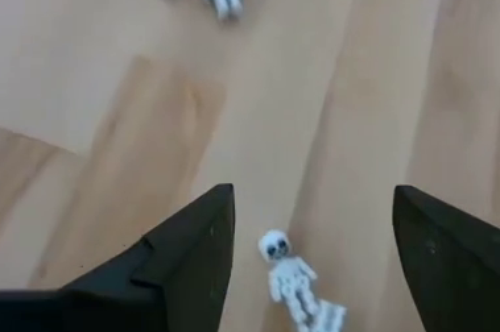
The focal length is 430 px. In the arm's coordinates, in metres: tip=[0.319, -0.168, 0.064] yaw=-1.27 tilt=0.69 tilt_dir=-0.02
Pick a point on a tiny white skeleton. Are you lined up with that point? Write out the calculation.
Tiny white skeleton: pixel (297, 289)
Where the gripper would land, going straight down: (258, 225)
Error right in the image ≈ 0.014 m
Error up in the image ≈ -0.025 m
Image right, in the arm's axes = (cos(yaw), sin(yaw)) = (cos(-1.27), sin(-1.27)) = (0.296, -0.955)
Image up, in the arm's axes = (-sin(yaw), cos(yaw)) = (0.955, 0.296)
Move = error right × image right + error up × image up = 0.014 × (0.296, -0.955) + (-0.025) × (0.955, 0.296) = (-0.020, -0.021) m
New position = tip + move = (0.319, -0.168) + (-0.020, -0.021) = (0.299, -0.189) m
Length of the move = √((-0.020)² + (-0.021)²) = 0.029 m
Lined up (within 0.02 m)? 0.029 ≥ 0.02, so no
